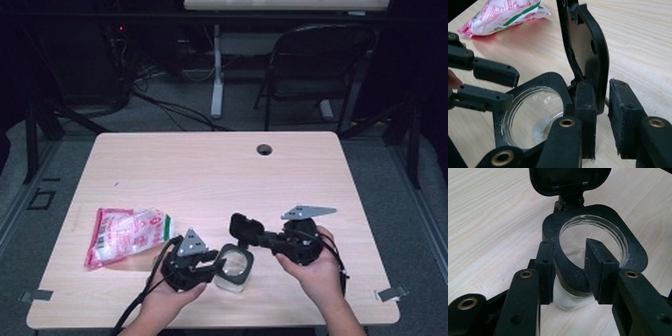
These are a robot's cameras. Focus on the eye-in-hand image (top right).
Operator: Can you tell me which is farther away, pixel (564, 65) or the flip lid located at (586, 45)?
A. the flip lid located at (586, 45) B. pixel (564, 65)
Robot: B
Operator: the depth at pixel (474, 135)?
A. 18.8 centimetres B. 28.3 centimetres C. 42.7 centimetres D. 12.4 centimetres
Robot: B
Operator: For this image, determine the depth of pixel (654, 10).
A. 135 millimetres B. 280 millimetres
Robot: B
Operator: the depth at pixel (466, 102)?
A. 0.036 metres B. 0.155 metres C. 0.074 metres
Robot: B
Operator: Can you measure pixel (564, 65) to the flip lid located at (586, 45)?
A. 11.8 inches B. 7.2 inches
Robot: B
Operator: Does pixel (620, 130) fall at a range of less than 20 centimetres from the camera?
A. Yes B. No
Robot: A
